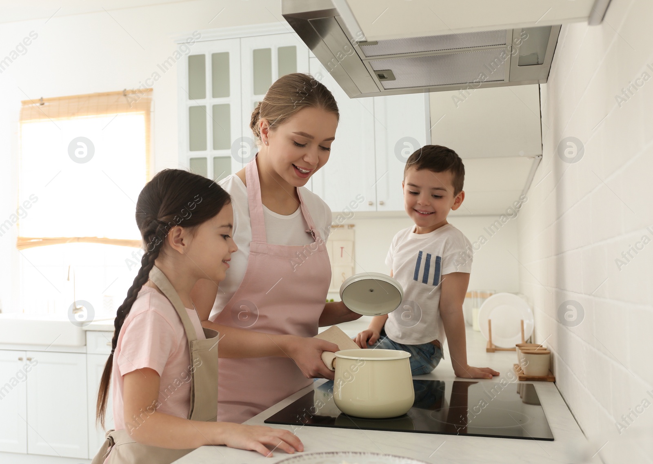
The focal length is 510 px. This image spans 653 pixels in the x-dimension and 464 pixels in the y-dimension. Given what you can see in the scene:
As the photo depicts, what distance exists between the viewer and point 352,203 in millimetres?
2662

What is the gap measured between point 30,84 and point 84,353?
195cm

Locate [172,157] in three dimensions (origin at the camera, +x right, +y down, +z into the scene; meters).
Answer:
(-0.95, -0.46, 3.11)

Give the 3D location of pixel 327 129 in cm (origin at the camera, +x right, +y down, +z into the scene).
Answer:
(0, -22, 106)

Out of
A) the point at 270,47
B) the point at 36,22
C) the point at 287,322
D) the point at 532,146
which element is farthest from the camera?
the point at 36,22

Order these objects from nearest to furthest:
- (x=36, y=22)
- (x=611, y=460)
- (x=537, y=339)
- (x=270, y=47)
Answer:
(x=611, y=460) < (x=537, y=339) < (x=270, y=47) < (x=36, y=22)

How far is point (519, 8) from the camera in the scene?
628 mm

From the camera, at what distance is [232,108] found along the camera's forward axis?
2799 millimetres

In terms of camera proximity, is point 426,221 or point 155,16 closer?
point 426,221

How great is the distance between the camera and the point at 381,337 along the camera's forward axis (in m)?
1.40

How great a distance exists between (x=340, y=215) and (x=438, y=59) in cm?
176

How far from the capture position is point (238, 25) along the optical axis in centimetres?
303

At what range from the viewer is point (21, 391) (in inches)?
100

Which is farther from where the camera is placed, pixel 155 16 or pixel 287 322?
pixel 155 16

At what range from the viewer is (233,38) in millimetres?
2803

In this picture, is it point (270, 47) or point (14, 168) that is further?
point (14, 168)

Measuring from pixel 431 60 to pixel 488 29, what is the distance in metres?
0.33

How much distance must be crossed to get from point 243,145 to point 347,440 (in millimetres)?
2282

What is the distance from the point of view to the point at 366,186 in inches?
104

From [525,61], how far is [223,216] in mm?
721

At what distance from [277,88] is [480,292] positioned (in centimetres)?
184

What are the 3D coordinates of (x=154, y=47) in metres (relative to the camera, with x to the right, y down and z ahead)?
(-1.07, -1.15, 3.14)

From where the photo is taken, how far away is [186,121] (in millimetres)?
2832
